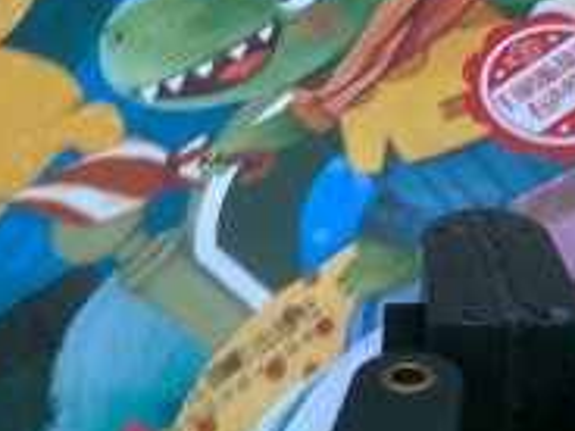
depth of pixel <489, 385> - 7.0 cm
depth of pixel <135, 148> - 14.7 cm
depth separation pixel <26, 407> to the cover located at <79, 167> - 2.5 cm
